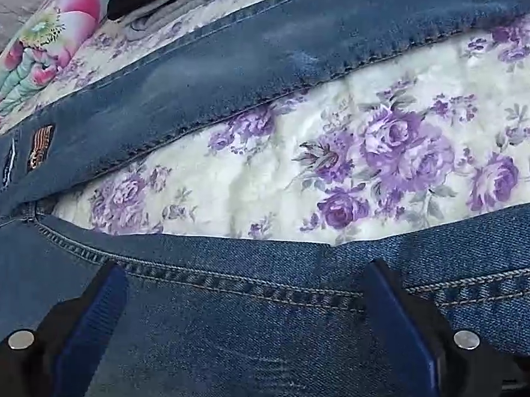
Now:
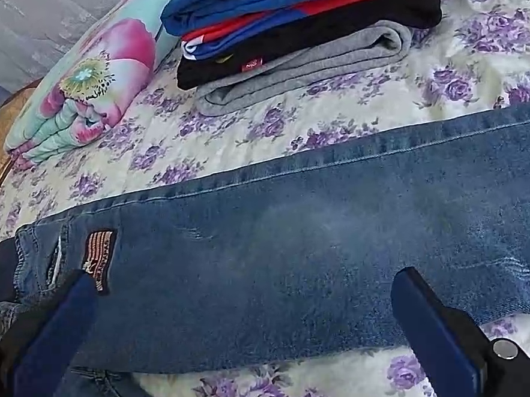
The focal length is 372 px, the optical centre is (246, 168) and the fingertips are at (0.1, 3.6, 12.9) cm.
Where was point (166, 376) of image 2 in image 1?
[75, 198]
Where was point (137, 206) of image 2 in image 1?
[69, 102]
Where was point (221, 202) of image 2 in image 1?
[126, 82]
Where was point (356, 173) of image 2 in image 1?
[214, 38]
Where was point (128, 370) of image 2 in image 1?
[51, 200]
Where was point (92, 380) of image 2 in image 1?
[26, 221]
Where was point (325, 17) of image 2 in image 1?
out of view
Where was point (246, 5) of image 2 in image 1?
out of view
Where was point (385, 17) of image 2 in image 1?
out of view
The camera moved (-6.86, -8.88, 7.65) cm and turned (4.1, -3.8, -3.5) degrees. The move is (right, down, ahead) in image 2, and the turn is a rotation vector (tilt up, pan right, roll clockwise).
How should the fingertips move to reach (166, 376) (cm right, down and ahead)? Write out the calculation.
Same point in image 1: (75, 198)
Lens distortion: too large to triangulate
Estimated depth ≈ 19.5 cm
Right of the camera ≈ -4.8 cm
Down from the camera ≈ 12.6 cm
From the fingertips = (right, down, depth) - fingertips = (-4.8, 12.6, 19.5) - (0.1, 3.6, 12.9) = (-4.9, 9.0, 6.6) cm
Between the fingers? no
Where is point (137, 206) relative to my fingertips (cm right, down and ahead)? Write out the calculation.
Same point in image 1: (69, 102)
Lens distortion: too large to triangulate
Estimated depth ≈ 30.8 cm
Right of the camera ≈ -9.4 cm
Down from the camera ≈ 3.3 cm
From the fingertips = (right, down, depth) - fingertips = (-9.4, 3.3, 30.8) - (0.1, 3.6, 12.9) = (-9.5, -0.3, 17.9) cm
Between the fingers? no
